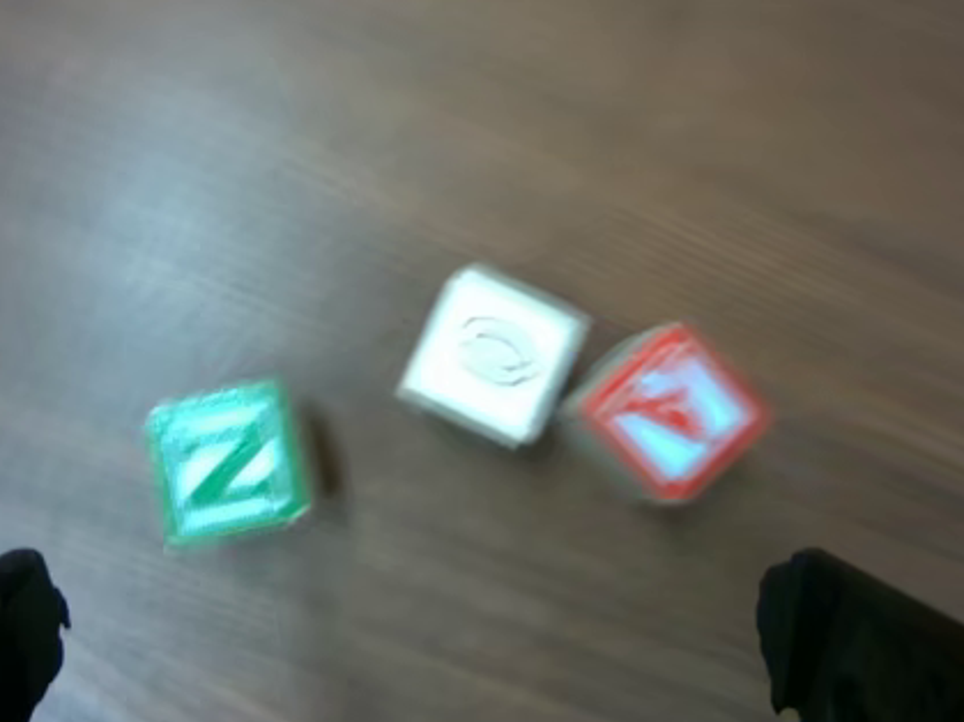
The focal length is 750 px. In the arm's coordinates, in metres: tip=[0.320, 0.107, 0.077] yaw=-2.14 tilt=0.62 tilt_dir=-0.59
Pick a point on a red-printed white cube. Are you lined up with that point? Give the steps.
Red-printed white cube: at (668, 417)
Where the gripper would land if lowered vertically: (411, 522)
Gap right in the image: about 0.055 m
Gap up in the image: about 0.026 m
Image right, in the arm's axes = (cos(yaw), sin(yaw)) = (cos(-2.14), sin(-2.14)) = (-0.539, -0.842)
Image up, in the arm's axes = (-sin(yaw), cos(yaw)) = (0.842, -0.539)
Move = gap right * image right + gap up * image up = 0.055 * (-0.539, -0.842) + 0.026 * (0.842, -0.539) = (-0.008, -0.060) m
New position = tip + move = (0.320, 0.107) + (-0.008, -0.060) = (0.312, 0.047) m
Distance to move = sqrt((-0.008)^2 + (-0.060)^2) = 0.061 m
Lined up (within 0.02 m)? 0.061 >= 0.02, so no
